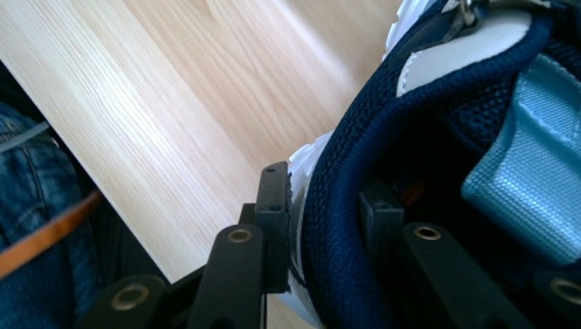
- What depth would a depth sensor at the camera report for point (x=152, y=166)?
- 18.5 cm
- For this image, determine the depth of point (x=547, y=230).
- 6.9 cm
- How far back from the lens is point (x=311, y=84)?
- 19.1 cm
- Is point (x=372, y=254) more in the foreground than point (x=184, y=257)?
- yes
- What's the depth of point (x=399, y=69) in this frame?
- 7.7 cm
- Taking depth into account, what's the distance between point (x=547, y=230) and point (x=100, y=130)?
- 21.7 cm
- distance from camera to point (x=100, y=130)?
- 18.6 cm
